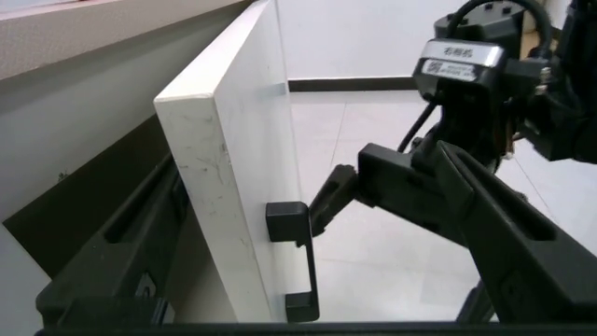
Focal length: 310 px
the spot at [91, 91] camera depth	0.180m
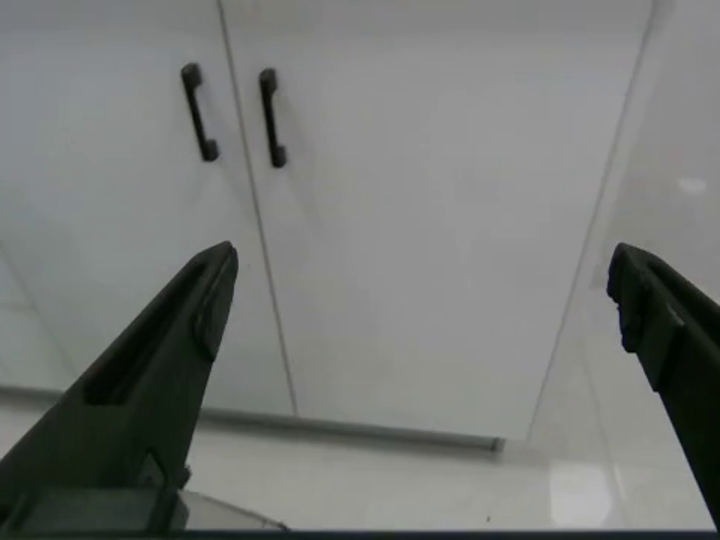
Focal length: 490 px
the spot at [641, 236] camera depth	1.127m
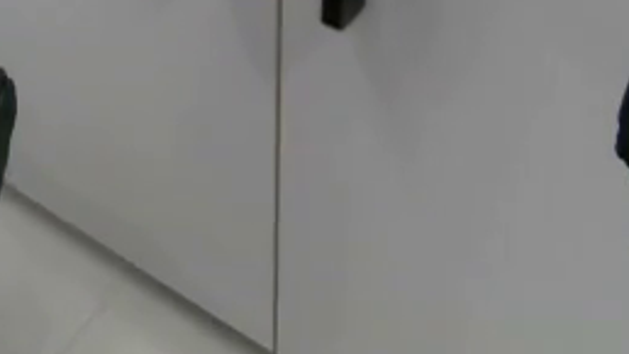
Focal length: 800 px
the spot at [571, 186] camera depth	0.357m
